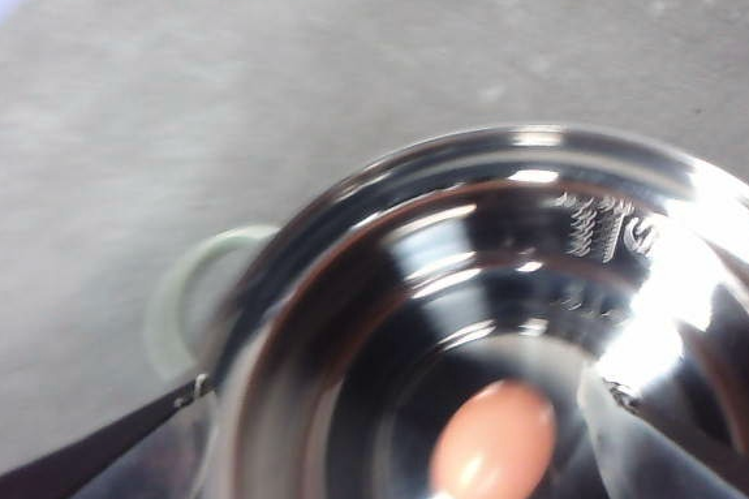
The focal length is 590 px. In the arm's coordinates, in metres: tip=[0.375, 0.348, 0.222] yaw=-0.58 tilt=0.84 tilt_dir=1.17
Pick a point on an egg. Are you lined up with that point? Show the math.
Egg: at (494, 447)
Spot straight below the gripper: (453, 466)
Offset right in the picture ≈ 0.016 m
Offset up in the picture ≈ 0.006 m
Picture right, in the arm's axes = (cos(yaw), sin(yaw)) = (cos(-0.58), sin(-0.58)) = (0.836, -0.548)
Picture up, in the arm's axes = (-sin(yaw), cos(yaw)) = (0.548, 0.836)
Move = offset right × picture right + offset up × picture up = 0.016 × (0.836, -0.548) + 0.006 × (0.548, 0.836) = (0.017, -0.004) m
New position = tip + move = (0.375, 0.348) + (0.017, -0.004) = (0.392, 0.344) m
Distance to move = √(0.017² + (-0.004)²) = 0.017 m
Lined up (within 0.02 m)? 0.017 < 0.02, so yes
